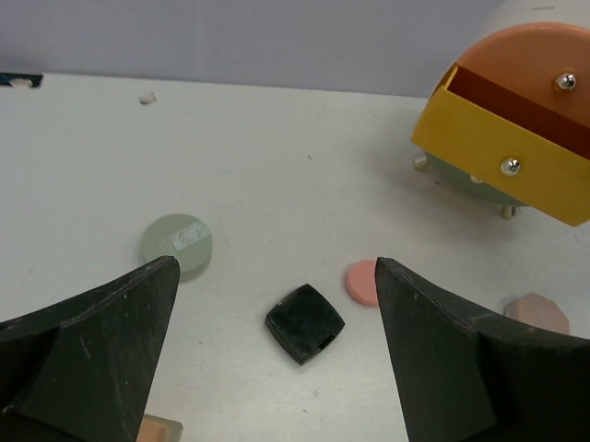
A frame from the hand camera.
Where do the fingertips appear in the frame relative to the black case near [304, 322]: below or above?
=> Above.
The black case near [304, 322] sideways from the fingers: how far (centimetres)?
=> Right 2.2 centimeters.
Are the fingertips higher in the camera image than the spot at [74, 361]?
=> Yes.
